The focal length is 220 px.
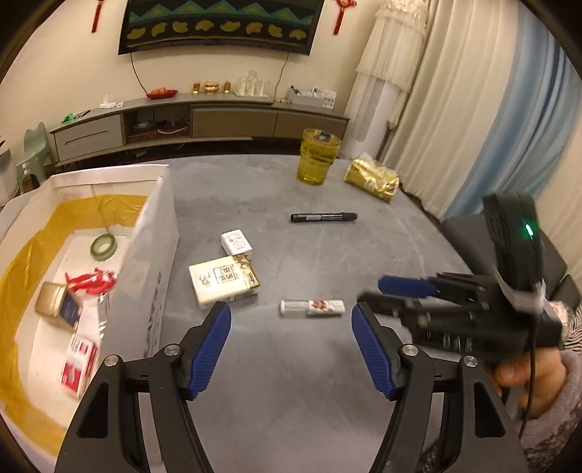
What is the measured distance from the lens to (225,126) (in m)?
1.286

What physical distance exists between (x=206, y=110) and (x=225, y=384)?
1467mm

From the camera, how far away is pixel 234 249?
0.291 m

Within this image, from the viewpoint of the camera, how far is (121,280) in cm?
12.1

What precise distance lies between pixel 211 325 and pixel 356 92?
6.413 ft

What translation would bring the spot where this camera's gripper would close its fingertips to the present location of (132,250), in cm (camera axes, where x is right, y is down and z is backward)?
(-12.1, -3.2, -1.0)

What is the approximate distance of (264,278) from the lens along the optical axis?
29.5 centimetres

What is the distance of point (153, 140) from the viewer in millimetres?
1179

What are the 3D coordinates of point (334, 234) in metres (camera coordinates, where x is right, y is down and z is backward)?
(0.076, -0.021, -0.388)

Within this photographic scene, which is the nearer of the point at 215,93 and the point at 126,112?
the point at 126,112

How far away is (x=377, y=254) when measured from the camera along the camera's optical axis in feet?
1.230

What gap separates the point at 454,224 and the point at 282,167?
2.514 ft

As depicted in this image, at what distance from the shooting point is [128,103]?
3.263ft

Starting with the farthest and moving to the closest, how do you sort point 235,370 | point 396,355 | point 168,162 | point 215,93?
point 215,93, point 168,162, point 235,370, point 396,355

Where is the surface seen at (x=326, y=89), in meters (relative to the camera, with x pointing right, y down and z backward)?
(0.311, -1.386, -1.604)

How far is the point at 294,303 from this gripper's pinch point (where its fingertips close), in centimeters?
14.2

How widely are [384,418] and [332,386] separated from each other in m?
0.080

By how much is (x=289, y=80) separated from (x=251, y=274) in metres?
1.841

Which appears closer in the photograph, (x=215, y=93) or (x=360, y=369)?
(x=360, y=369)

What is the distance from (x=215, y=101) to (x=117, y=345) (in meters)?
1.497

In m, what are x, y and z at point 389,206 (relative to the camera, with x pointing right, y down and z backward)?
(0.244, -0.099, -0.514)

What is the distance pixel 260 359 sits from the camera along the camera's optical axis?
218 mm

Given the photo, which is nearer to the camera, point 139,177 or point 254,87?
point 139,177

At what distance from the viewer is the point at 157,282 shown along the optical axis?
203mm

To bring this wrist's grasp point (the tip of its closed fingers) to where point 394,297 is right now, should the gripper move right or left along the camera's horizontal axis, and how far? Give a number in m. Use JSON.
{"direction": "right", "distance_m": 0.082}

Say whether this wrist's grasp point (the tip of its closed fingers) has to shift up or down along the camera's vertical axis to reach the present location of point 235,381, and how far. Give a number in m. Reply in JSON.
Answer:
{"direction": "down", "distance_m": 0.104}

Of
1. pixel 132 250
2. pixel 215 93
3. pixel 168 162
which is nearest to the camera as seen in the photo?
pixel 132 250
